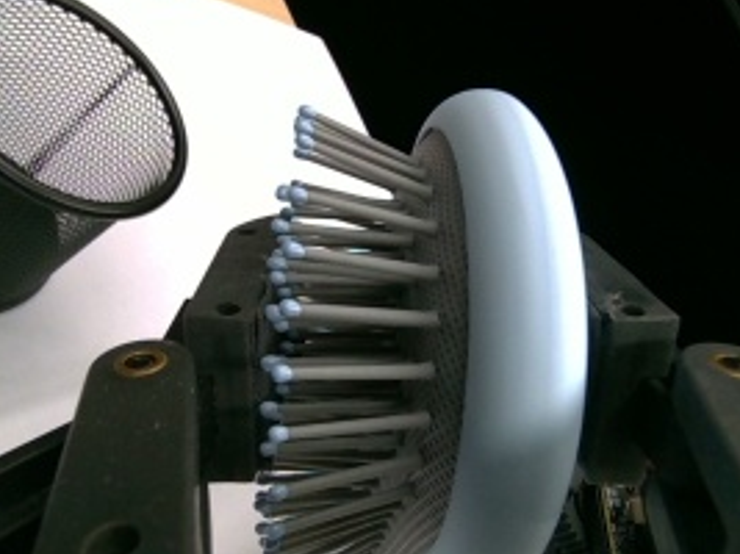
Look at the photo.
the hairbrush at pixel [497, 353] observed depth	7.7 centimeters.
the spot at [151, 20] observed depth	39.7 centimeters.
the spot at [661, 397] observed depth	8.0 centimeters.
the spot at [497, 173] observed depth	8.5 centimeters.
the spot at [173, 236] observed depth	33.9 centimeters.
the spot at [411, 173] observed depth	10.1 centimeters.
